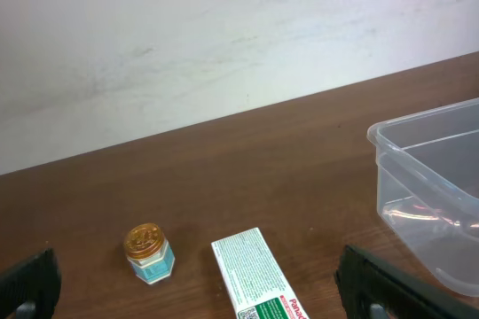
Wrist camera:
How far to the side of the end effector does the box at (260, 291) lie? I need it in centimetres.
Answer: I'd say 4.8 cm right.
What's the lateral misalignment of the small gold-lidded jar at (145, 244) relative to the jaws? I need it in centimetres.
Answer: My estimate is 5.3 cm left.
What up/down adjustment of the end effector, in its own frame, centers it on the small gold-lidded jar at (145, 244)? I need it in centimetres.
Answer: The gripper should go 12.5 cm down.
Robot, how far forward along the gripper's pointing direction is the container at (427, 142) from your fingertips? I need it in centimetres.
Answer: Roughly 19.1 cm ahead of the tips.
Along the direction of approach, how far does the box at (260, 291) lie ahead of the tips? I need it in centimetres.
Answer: I'd say 8.9 cm.
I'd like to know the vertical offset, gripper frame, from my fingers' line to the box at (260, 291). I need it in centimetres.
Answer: Nudge it 12.3 cm down.
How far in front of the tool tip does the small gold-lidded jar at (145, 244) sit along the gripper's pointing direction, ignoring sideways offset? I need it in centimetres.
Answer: 14.5 cm ahead.
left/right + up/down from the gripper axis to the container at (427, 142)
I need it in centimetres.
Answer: The gripper should go 22.5 cm right and 3.6 cm down.
